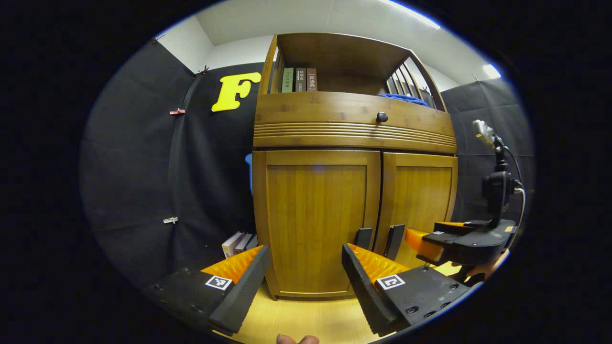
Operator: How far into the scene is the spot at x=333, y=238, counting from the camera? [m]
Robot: It's roughly 0.325 meters from the lens.
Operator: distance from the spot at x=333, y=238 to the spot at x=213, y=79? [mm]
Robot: Somewhere around 1169 millimeters.
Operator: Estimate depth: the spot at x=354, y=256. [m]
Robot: Maybe 0.111 meters.
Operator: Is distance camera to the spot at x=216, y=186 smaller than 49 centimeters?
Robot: no
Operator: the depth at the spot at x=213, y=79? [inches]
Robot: 27.2 inches, roughly.
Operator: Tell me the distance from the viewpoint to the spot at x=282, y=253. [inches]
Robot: Approximately 13.0 inches.
